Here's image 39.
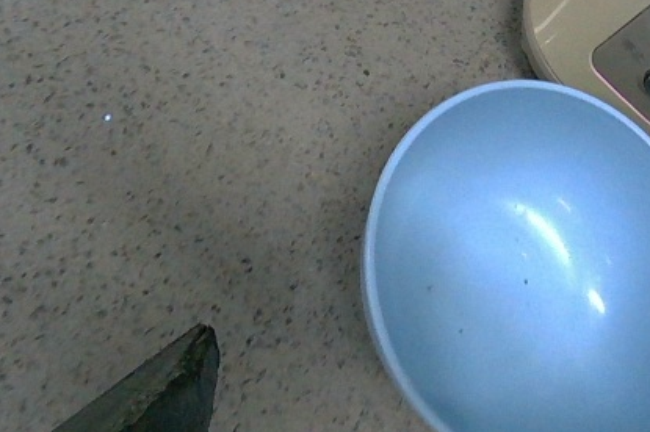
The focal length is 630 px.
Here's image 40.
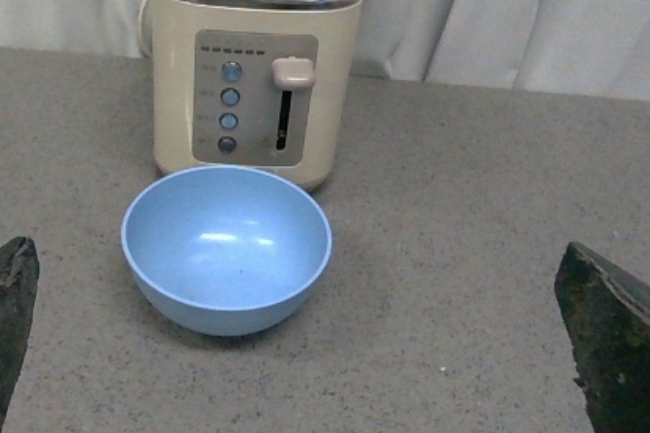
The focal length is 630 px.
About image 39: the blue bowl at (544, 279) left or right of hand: right
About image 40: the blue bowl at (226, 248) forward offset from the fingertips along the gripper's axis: 28.3 centimeters
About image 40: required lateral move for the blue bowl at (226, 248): left
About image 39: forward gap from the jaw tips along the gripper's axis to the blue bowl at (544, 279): 14.0 centimeters
